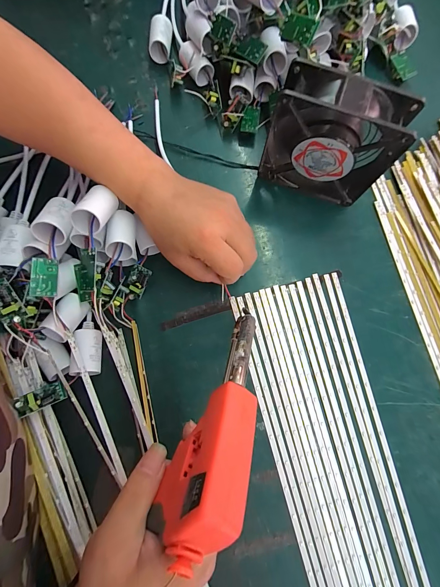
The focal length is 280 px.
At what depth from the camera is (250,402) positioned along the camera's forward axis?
18.8 centimetres

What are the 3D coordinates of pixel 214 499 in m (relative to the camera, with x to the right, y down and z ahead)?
(-0.003, 0.103, 0.140)

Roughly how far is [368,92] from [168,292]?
0.853 feet

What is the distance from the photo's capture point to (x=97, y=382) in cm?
29.6

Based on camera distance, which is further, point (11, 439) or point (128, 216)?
point (128, 216)

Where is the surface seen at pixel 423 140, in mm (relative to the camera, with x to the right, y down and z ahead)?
(259, -195, 357)

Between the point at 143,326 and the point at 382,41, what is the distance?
1.544ft

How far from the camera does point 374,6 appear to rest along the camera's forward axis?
13.49 inches

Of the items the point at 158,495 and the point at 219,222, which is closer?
the point at 158,495

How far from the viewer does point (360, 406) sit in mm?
303

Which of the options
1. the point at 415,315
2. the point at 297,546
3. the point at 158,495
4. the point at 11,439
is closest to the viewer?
the point at 158,495

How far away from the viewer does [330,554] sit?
275 millimetres

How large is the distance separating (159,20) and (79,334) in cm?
39.8

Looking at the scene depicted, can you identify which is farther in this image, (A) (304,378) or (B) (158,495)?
(A) (304,378)

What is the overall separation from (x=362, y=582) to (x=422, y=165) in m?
0.462

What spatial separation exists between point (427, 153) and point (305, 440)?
37.7 cm

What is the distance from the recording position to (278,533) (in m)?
0.277

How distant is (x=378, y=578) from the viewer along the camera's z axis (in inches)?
10.72

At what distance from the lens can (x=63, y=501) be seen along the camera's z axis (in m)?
0.258

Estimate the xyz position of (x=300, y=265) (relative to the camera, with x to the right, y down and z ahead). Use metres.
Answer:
(0.094, -0.033, 0.328)

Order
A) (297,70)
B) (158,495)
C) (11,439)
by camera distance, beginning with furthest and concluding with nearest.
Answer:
(297,70) > (11,439) > (158,495)

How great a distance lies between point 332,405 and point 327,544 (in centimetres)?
12.9

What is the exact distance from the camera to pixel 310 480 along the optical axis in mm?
287
